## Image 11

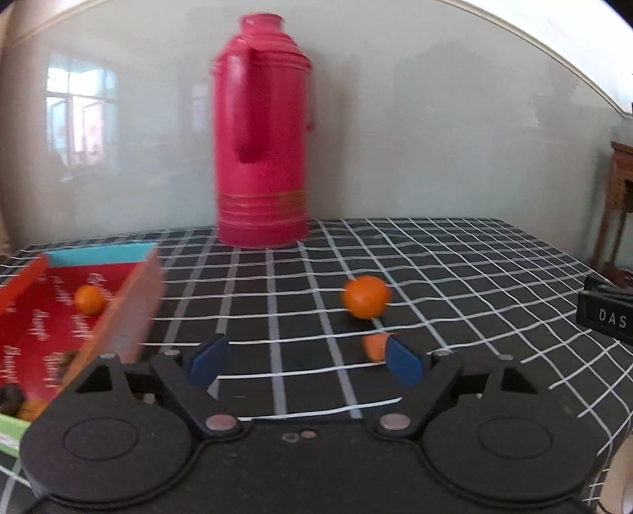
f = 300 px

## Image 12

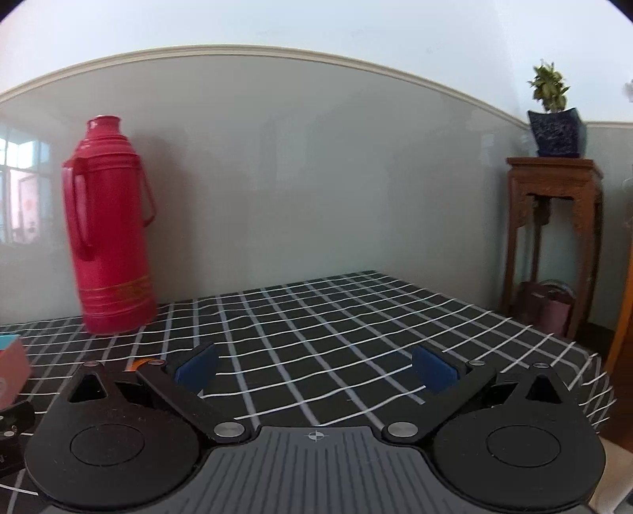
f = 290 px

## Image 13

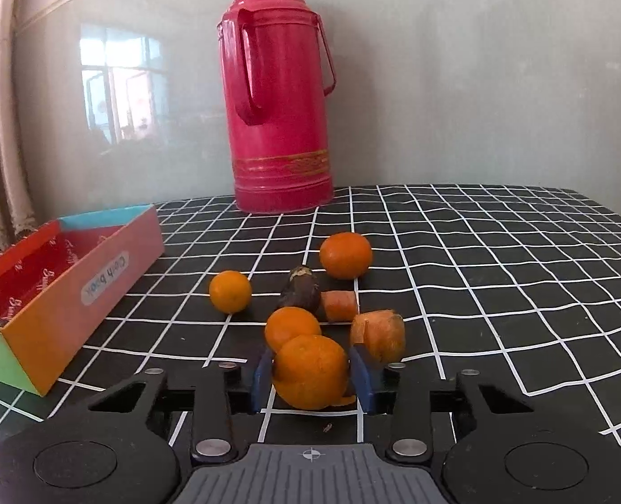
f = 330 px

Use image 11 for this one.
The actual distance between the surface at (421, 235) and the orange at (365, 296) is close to 27.9 cm.
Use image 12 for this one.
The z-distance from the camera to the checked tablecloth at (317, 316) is 45.0 cm.
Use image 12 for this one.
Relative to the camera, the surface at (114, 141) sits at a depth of 35.2 cm.
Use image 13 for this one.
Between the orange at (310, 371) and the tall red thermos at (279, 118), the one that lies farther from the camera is the tall red thermos.
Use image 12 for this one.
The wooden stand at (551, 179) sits 63.2 cm from the camera.
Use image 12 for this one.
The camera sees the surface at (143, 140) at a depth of 47.3 cm.
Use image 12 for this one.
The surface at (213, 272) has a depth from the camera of 58.1 cm.
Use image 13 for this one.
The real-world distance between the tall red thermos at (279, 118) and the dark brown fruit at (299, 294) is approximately 28.1 cm.
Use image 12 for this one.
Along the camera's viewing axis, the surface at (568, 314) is 64.0 cm out.
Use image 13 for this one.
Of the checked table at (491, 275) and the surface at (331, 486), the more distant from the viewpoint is the checked table at (491, 275).
